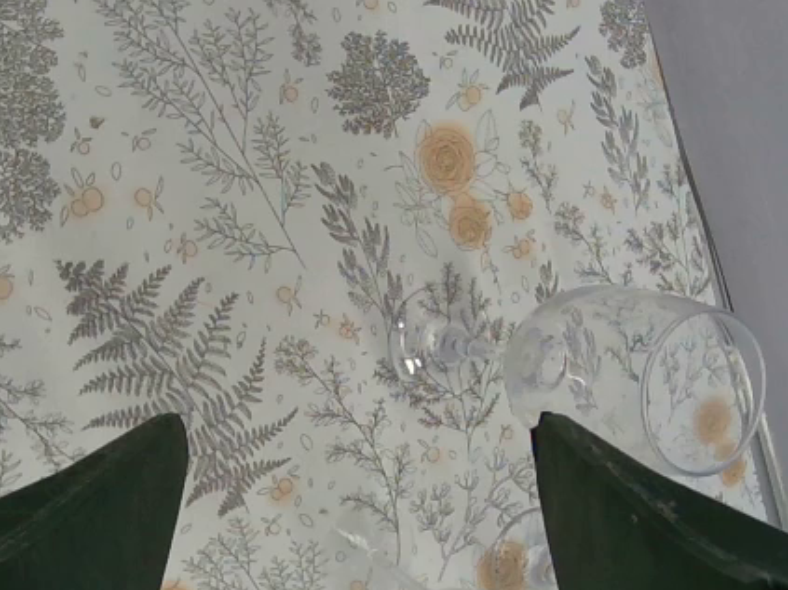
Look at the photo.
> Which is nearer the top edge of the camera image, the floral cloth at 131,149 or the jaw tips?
the floral cloth at 131,149
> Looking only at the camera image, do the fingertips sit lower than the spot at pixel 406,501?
no
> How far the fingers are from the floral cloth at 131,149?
10.4 in
